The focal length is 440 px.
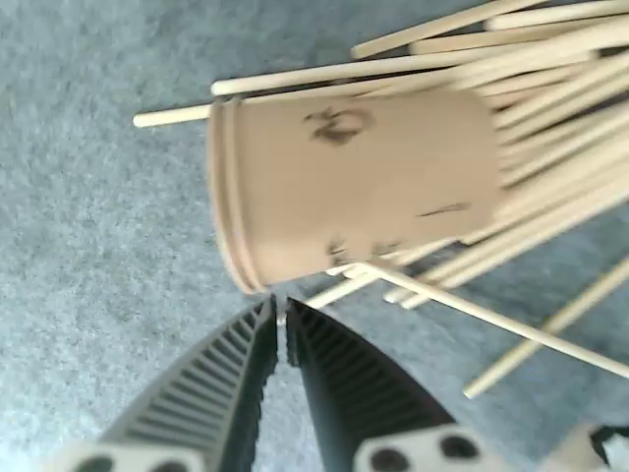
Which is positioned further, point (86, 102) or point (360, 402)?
point (86, 102)

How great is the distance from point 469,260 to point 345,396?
0.454ft

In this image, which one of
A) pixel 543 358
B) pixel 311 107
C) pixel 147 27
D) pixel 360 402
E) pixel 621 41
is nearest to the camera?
pixel 360 402

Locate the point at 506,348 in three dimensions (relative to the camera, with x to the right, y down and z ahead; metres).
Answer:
(0.096, 0.055, 0.220)

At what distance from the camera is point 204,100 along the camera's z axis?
0.654 ft

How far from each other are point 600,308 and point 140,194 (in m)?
0.23

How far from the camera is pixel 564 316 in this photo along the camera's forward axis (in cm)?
21.0

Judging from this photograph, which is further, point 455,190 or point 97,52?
point 97,52

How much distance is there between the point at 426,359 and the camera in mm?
227

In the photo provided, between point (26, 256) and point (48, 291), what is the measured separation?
0.02 meters

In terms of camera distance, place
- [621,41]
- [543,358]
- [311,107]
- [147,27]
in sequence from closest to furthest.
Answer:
1. [311,107]
2. [621,41]
3. [147,27]
4. [543,358]

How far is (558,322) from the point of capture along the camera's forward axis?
0.694ft

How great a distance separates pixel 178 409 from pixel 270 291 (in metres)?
0.14

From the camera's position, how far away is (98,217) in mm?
224

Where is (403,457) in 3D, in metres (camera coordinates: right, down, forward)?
(0.014, 0.033, 0.067)

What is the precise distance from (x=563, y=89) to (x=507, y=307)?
9.9 centimetres

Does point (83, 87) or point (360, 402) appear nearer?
point (360, 402)

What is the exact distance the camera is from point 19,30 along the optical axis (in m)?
0.20

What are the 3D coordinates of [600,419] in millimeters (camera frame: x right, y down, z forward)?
(147, 93, 226)

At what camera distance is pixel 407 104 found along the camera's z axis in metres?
0.16

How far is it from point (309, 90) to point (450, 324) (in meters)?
0.13

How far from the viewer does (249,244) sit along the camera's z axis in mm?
143

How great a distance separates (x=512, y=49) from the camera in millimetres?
179
